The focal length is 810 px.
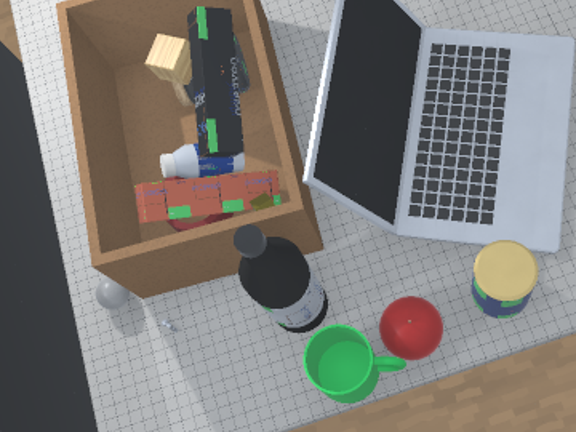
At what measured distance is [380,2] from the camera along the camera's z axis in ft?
3.53

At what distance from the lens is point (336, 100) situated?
988 mm

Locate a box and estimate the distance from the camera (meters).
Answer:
(204, 196), 1.042 meters

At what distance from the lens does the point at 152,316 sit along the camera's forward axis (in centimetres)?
111.2

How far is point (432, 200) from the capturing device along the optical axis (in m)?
1.08

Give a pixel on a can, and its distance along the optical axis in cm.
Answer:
(503, 279), 93.0 cm

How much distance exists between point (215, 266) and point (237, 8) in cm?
38.3

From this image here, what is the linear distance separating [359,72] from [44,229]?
77.5cm

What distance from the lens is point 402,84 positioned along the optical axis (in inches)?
43.54

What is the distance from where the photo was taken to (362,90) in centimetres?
103.1

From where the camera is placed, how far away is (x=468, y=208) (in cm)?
106.6

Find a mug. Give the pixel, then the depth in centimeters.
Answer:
(344, 364), 103.9 centimeters

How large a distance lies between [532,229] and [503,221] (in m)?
0.04

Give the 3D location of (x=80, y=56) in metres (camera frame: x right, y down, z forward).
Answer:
(-0.279, -0.215, 1.102)

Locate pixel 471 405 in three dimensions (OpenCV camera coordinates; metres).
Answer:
(0.409, 0.422, 1.789)

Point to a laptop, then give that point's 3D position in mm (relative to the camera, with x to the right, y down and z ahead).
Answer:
(440, 124), at (212, -128, 1111)

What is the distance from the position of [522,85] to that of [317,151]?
13.56 inches

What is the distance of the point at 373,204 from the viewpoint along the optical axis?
1.03 m
